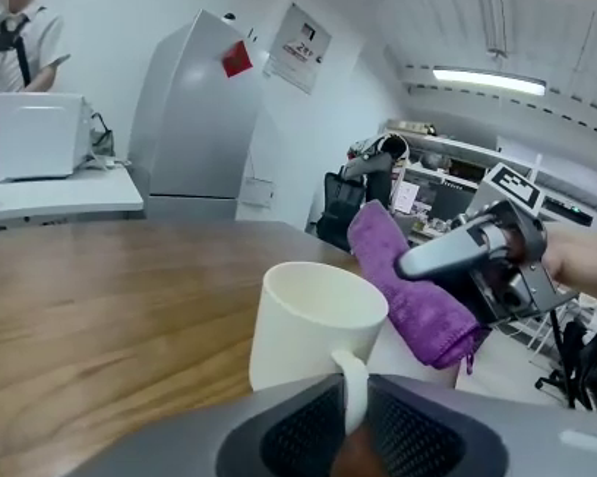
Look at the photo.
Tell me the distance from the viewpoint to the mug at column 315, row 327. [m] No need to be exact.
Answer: Approx. 0.11m.
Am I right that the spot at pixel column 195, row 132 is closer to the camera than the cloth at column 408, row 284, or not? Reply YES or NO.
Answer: NO.
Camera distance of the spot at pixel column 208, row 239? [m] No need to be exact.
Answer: Approx. 0.45m.
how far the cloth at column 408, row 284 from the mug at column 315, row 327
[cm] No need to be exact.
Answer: Approx. 9cm.
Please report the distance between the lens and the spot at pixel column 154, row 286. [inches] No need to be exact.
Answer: Approx. 10in.
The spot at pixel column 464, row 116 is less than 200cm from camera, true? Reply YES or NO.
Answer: NO.
